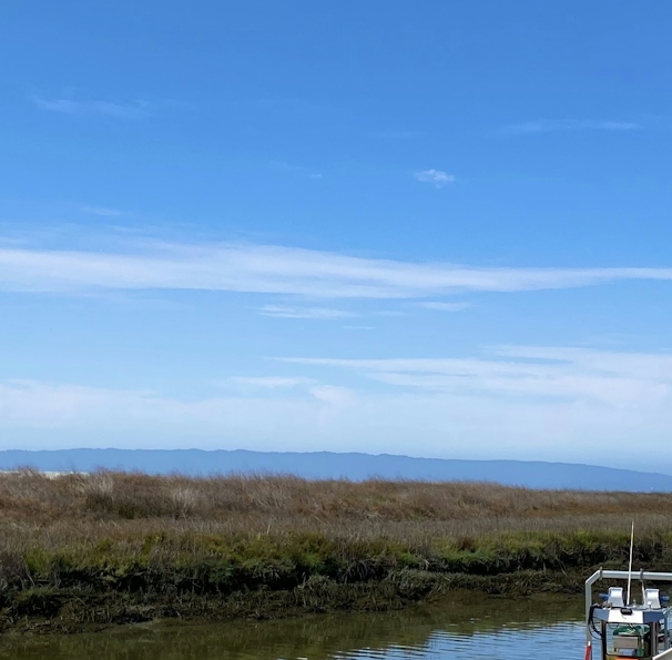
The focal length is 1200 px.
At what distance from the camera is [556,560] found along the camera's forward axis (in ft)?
168

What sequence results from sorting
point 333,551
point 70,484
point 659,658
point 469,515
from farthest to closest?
point 469,515, point 70,484, point 333,551, point 659,658

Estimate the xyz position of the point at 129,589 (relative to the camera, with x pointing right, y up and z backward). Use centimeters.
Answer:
(-640, -809, -3671)

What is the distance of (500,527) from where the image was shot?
192 ft

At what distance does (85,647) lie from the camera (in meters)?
30.7

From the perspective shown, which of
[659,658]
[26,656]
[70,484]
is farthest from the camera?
[70,484]

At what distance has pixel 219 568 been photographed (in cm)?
3898

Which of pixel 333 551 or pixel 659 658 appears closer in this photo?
pixel 659 658

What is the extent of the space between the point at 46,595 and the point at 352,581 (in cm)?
1205

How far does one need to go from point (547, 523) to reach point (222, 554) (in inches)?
1066

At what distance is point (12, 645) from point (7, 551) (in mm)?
5199

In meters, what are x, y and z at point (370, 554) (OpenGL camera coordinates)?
(1.31, -8.44, -44.16)

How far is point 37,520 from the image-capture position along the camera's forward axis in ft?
167

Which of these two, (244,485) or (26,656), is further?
(244,485)

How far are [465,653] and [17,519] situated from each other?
84.7ft

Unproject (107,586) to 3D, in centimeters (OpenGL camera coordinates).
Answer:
(-699, -788, -3624)

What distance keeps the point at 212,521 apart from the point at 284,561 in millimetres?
10561

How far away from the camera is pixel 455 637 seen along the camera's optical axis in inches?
1338

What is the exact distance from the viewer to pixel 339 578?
4208 cm

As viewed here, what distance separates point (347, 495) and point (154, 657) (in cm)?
4328

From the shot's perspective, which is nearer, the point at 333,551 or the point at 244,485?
the point at 333,551

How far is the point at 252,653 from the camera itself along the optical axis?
3040cm

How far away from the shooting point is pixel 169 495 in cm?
5897
